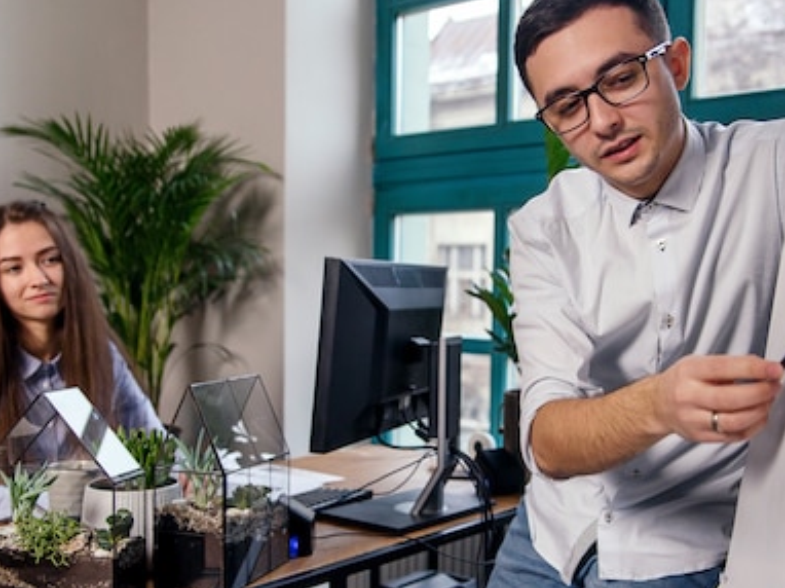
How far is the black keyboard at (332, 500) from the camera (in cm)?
194.3
